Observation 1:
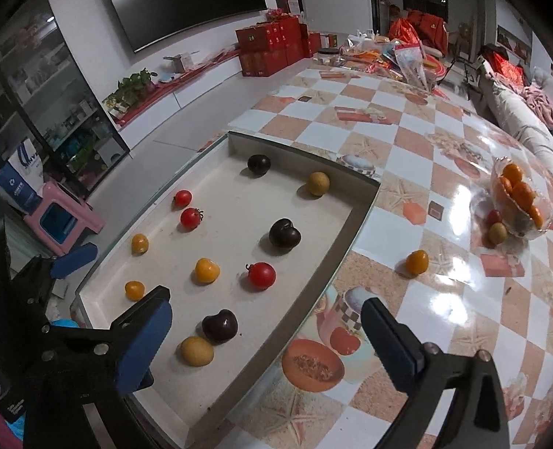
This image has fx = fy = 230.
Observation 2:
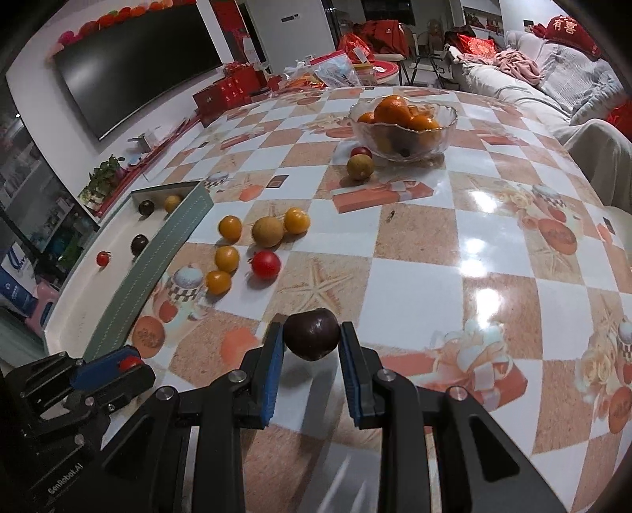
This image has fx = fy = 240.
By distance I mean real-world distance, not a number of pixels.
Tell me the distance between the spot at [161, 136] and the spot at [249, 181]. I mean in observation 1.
roughly 64.3 inches
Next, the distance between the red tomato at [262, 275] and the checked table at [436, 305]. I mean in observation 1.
roughly 6.5 inches
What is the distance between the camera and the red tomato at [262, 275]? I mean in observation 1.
roughly 7.0 inches
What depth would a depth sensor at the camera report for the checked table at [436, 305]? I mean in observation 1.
roughly 6.3 inches
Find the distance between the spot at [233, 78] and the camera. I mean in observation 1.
roughly 75.0 inches
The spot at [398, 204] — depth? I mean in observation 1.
roughly 8.9 inches
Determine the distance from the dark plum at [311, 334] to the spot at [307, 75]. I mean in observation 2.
roughly 43.1 inches
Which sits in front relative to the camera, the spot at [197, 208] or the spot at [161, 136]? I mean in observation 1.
the spot at [197, 208]
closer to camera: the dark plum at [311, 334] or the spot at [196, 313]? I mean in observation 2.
the dark plum at [311, 334]
